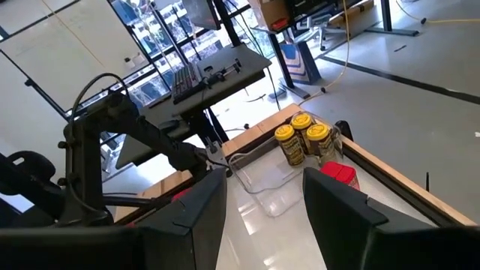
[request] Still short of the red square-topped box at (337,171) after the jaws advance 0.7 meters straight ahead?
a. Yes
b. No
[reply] b.
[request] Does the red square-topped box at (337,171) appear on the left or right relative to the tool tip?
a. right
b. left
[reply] a.
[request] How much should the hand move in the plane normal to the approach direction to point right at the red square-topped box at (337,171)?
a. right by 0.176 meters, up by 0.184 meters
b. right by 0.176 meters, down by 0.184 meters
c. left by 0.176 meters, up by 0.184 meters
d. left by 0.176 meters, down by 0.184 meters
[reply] b.
